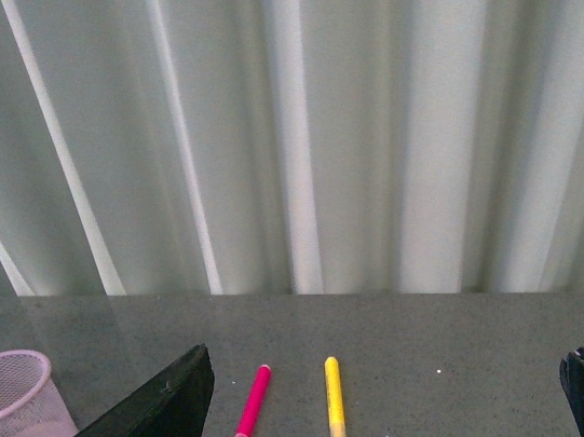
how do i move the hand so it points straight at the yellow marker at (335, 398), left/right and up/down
left by 0.021 meters, then down by 0.283 meters
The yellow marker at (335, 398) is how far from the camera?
about 0.457 meters
